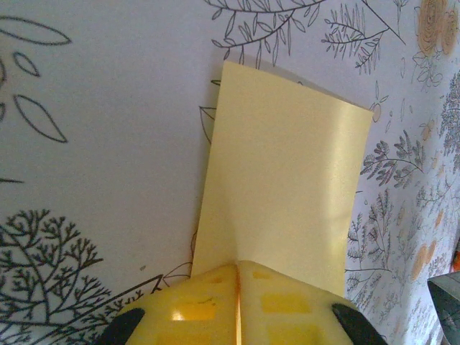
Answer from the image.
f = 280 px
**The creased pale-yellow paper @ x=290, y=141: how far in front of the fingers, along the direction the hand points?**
Approx. 0.9 inches.

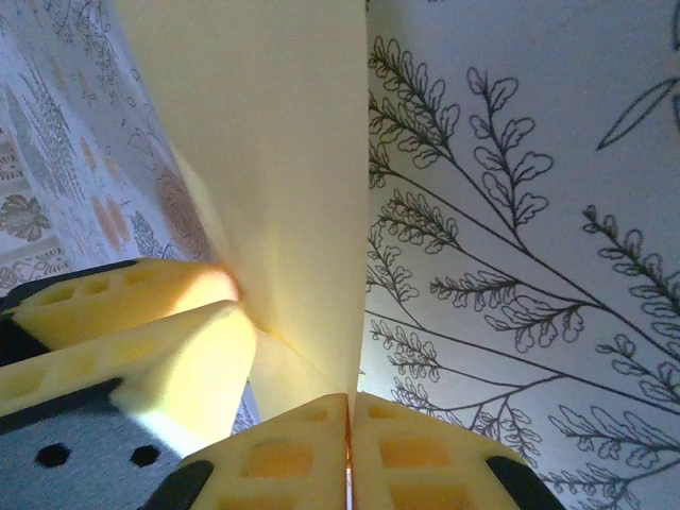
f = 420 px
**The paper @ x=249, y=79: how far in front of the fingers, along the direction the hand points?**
Approx. 1.2 inches.

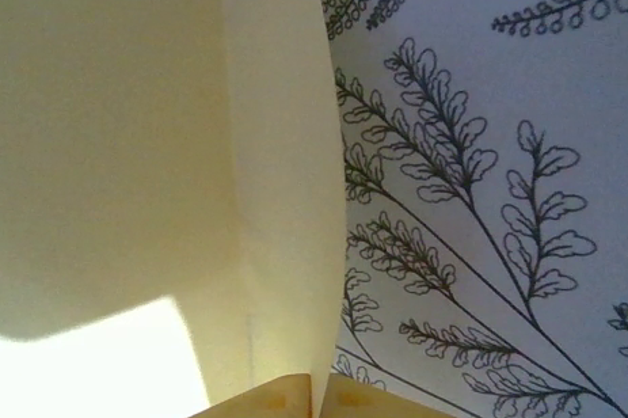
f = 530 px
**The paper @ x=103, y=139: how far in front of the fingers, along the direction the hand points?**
Approx. 0.9 inches.

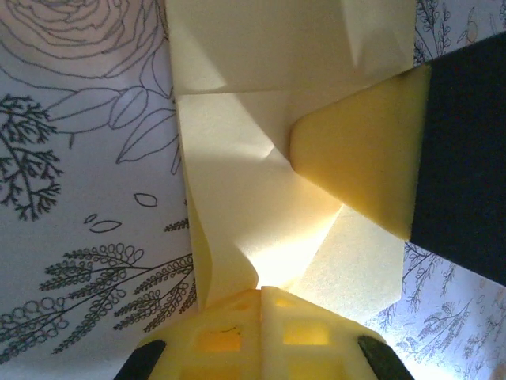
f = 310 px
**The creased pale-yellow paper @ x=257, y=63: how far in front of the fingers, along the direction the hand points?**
Approx. 0.7 inches.

